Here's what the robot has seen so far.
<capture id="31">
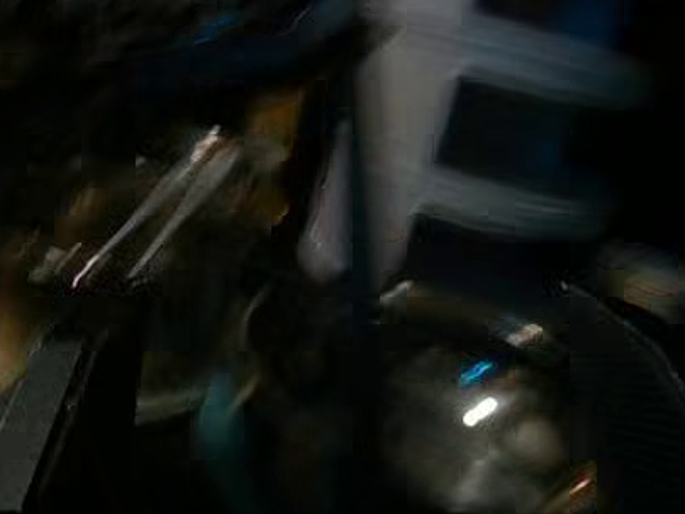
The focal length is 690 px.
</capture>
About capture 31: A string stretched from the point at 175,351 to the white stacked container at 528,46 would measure 0.299 m.
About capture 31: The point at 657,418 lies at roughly 0.084 m from the camera.
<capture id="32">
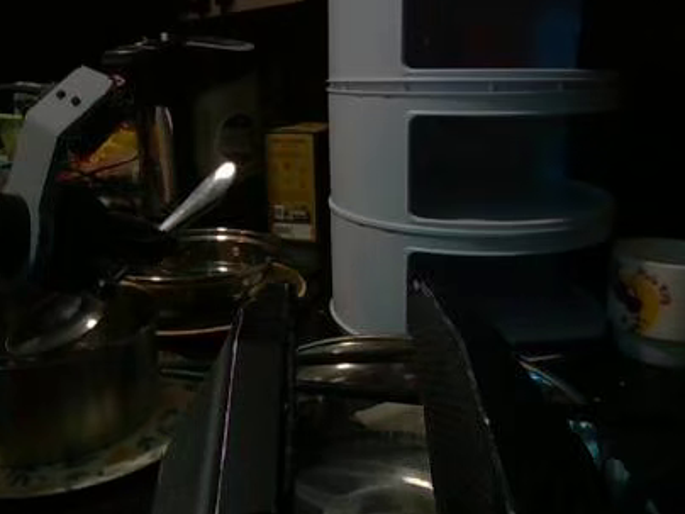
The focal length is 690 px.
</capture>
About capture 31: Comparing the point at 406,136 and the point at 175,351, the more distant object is the point at 406,136.
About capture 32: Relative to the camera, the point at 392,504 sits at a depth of 0.309 m.
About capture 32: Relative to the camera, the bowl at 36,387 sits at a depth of 0.378 m.
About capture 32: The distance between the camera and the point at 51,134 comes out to 0.385 m.
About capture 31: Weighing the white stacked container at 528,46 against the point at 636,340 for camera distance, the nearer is the point at 636,340.
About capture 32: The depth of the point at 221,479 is 0.069 m.
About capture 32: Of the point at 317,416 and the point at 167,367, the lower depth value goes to the point at 317,416.
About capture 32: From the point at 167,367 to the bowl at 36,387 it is 0.135 m.
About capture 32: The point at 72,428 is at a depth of 0.396 m.
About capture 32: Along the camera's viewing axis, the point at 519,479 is 0.073 m out.
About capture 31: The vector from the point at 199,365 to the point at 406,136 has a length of 0.228 m.
